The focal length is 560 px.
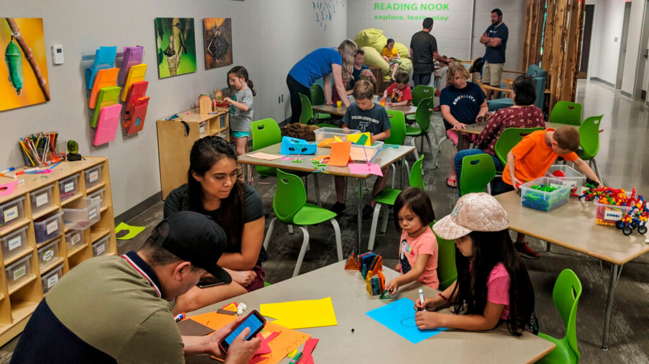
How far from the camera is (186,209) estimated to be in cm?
295

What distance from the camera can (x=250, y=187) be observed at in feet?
10.1

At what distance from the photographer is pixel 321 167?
14.4ft

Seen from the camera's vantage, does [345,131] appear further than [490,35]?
No

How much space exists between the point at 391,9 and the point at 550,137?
10.3 m

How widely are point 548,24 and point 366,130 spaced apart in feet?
21.9

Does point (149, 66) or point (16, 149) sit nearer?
point (16, 149)

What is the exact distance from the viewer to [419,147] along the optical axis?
341 inches

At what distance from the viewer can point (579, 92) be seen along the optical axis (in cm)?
1516

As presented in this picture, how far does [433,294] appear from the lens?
2461 millimetres

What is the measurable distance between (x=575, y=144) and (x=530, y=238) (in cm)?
145

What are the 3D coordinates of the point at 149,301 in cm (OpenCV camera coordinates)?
(-49, 33, 157)

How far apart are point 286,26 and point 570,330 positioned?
7.97 metres

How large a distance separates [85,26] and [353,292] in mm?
3500

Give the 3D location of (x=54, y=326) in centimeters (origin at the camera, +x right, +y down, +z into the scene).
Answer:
(-71, 38, 148)

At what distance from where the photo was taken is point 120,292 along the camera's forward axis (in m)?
1.52

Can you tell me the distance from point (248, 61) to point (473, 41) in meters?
7.21

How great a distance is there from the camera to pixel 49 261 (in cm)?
370

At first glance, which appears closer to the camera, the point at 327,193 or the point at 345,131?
the point at 345,131

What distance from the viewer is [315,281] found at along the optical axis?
255 cm

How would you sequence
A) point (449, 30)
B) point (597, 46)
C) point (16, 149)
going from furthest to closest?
point (597, 46) > point (449, 30) > point (16, 149)

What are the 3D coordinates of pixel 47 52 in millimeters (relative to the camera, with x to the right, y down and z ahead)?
(-2064, -964, 4184)

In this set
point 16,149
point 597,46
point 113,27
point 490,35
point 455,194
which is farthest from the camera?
point 597,46
